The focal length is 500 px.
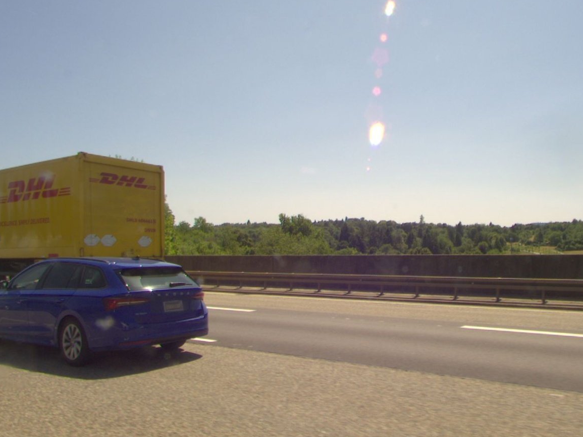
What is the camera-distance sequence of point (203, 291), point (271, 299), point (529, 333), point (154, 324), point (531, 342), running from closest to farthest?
point (154, 324) < point (203, 291) < point (531, 342) < point (529, 333) < point (271, 299)

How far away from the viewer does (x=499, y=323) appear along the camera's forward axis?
10.6 m

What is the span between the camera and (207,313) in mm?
7248

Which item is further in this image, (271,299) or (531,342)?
(271,299)

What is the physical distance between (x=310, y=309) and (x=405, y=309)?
2670mm

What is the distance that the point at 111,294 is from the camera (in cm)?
678

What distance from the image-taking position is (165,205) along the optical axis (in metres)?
15.3

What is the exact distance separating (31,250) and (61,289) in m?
8.63

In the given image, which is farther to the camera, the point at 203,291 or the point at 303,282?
the point at 303,282

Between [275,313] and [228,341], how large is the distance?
429cm

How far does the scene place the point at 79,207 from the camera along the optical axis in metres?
13.6

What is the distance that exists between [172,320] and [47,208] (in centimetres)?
940

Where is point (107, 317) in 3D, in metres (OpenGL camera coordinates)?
(-2.34, -1.24, -6.67)

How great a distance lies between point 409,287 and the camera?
17020 mm

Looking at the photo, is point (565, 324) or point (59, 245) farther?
point (59, 245)

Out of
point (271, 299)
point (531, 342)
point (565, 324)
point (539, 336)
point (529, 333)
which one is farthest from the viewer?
point (271, 299)

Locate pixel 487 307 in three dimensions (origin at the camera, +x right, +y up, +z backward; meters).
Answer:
(5.64, -2.43, -13.55)

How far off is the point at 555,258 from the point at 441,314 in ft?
15.0

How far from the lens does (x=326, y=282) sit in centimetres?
1778

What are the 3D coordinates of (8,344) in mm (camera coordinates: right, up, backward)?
(-4523, -1973, -8540)

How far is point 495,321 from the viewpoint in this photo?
10768 millimetres

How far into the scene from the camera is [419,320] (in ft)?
36.6

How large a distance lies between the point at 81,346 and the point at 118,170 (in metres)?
7.96
